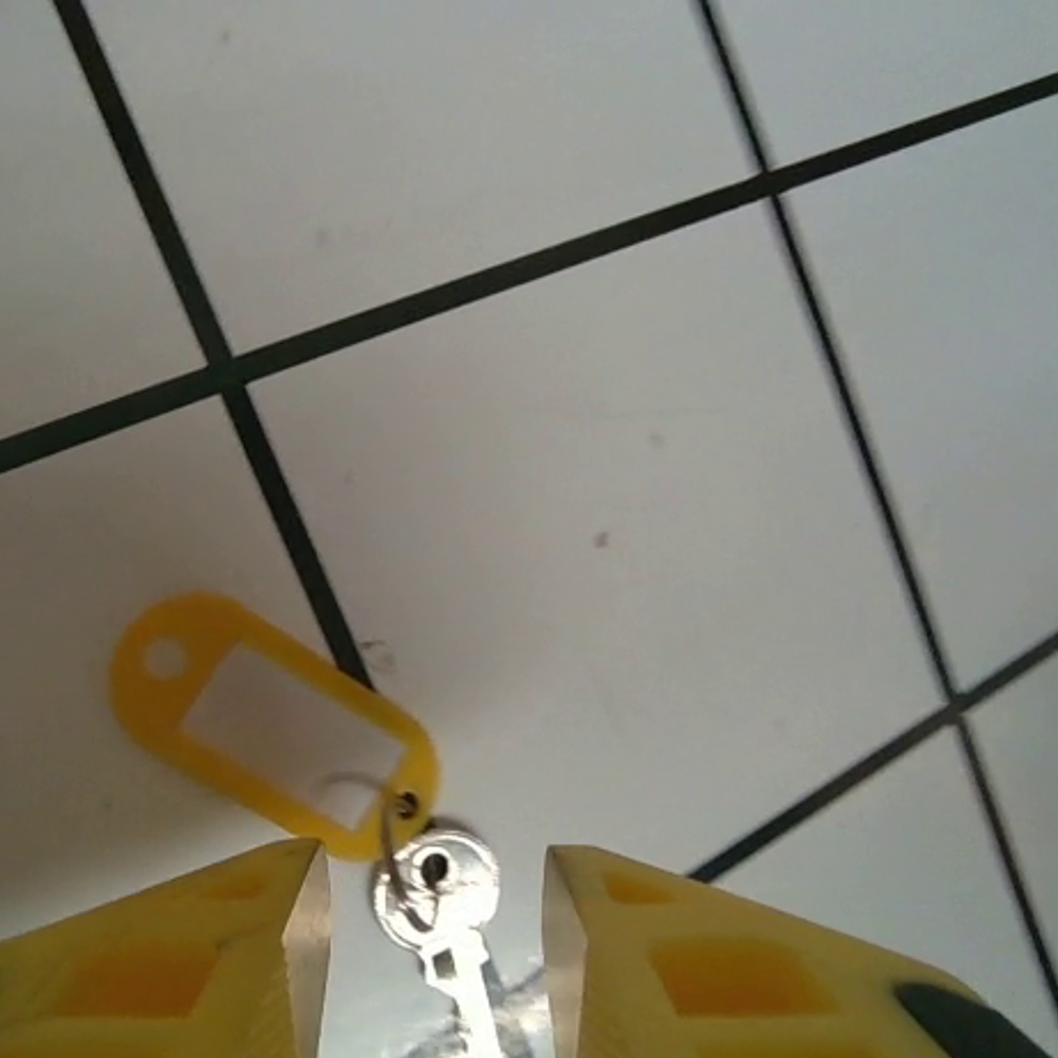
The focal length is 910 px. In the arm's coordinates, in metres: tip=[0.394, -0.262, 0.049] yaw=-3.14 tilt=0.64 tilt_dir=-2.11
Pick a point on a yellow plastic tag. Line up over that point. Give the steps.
Yellow plastic tag: at (267, 721)
Where the gripper would land: (345, 819)
Gap right in the image: about -0.011 m
Gap up in the image: about 0.014 m
Image right, in the arm's axes = (cos(yaw), sin(yaw)) = (cos(-3.14), sin(-3.14)) = (-1.000, -0.002)
Image up, in the arm's axes = (-sin(yaw), cos(yaw)) = (0.002, -1.000)
Move = gap right * image right + gap up * image up = -0.011 * (-1.000, -0.002) + 0.014 * (0.002, -1.000) = (0.011, -0.014) m
New position = tip + move = (0.394, -0.262) + (0.011, -0.014) = (0.405, -0.276) m
Length of the move = sqrt(0.011^2 + (-0.014)^2) = 0.018 m
Already lined up (within 0.02 m)? 0.018 < 0.02, so yes
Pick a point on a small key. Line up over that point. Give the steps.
Small key: at (448, 903)
Where the gripper would land: (345, 819)
Gap right in the image: about 0.016 m
Gap up in the image: about -0.013 m
Image right, in the arm's axes = (cos(yaw), sin(yaw)) = (cos(-3.14), sin(-3.14)) = (-1.000, -0.002)
Image up, in the arm's axes = (-sin(yaw), cos(yaw)) = (0.002, -1.000)
Move = gap right * image right + gap up * image up = 0.016 * (-1.000, -0.002) + (-0.013) * (0.002, -1.000) = (-0.016, 0.013) m
New position = tip + move = (0.394, -0.262) + (-0.016, 0.013) = (0.378, -0.249) m
Length of the move = sqrt((-0.016)^2 + 0.013^2) = 0.021 m
Already lined up (within 0.02 m)? 0.021 >= 0.02, so no
